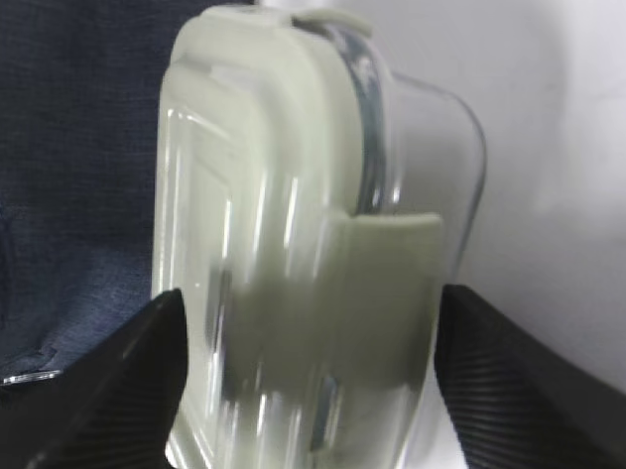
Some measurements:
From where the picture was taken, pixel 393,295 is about 9.7 centimetres away.
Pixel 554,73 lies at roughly 11.7 centimetres from the camera.
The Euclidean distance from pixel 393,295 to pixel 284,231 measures 2.5 centimetres.
